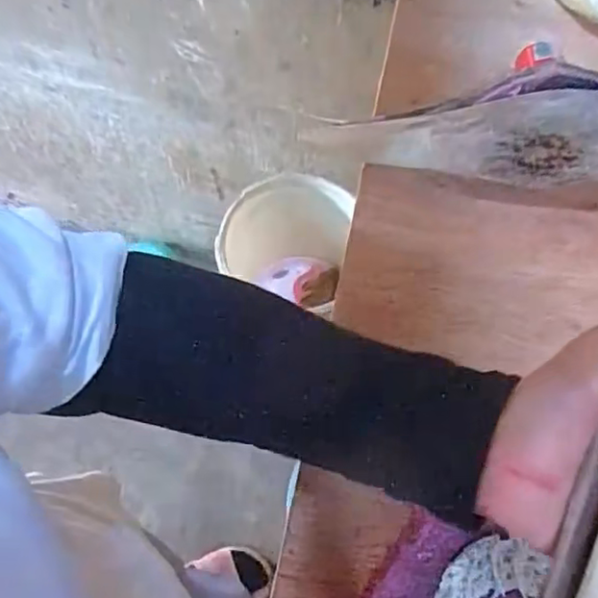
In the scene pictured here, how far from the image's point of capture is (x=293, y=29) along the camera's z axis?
0.800 metres

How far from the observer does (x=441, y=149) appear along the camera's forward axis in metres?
0.387

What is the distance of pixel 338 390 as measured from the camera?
29.6cm

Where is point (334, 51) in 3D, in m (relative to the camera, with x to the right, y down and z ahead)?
(0.050, -0.315, 0.807)

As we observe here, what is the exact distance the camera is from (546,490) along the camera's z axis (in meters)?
0.225

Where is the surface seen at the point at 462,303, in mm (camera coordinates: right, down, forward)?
(107, 3, 394)

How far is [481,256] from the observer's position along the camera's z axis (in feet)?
1.317

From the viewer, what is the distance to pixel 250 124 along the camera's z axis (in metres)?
1.003

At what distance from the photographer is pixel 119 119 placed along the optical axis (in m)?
1.098

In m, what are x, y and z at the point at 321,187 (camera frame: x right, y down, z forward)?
(0.041, -0.169, 0.965)

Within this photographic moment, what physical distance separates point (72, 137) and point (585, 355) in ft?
3.643

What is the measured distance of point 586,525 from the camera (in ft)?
0.715

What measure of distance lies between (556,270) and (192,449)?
1.019 metres

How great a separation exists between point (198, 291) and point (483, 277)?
18.6 centimetres

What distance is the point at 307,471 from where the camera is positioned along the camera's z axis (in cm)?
34.4
